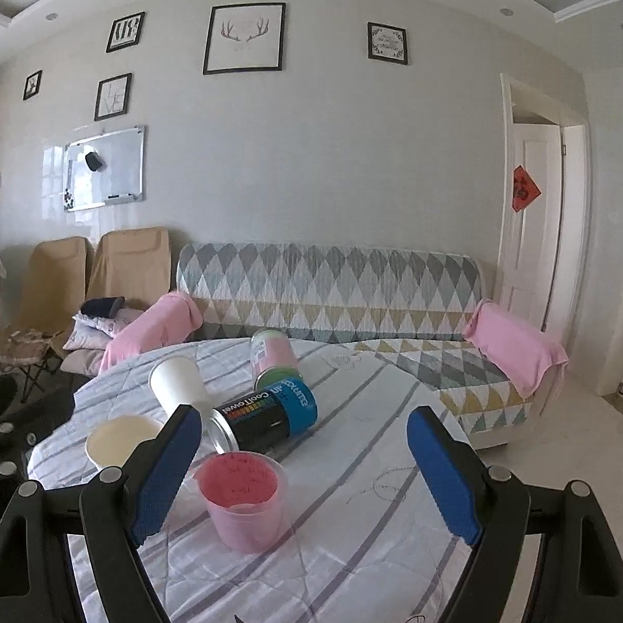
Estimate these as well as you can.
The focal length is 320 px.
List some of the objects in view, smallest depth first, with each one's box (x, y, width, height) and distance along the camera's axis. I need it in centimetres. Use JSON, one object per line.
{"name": "white paper cup", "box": [85, 415, 78, 55], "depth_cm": 20.5}
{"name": "pink plastic cup", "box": [194, 451, 93, 102], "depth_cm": 24.6}
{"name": "black and blue can", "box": [204, 378, 114, 76], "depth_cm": 30.8}
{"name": "white paper cup", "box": [149, 356, 64, 63], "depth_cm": 35.2}
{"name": "pink and green can", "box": [251, 329, 51, 62], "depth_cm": 40.9}
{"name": "pink towel", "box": [464, 300, 104, 99], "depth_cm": 110.2}
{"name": "pink towel", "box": [99, 291, 104, 82], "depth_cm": 123.3}
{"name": "whiteboard", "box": [63, 126, 82, 86], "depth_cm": 141.7}
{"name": "brown folding chair", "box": [51, 227, 121, 132], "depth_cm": 149.4}
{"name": "patterned sofa", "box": [177, 243, 373, 206], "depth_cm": 149.8}
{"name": "red paper decoration", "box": [512, 166, 29, 46], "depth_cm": 198.6}

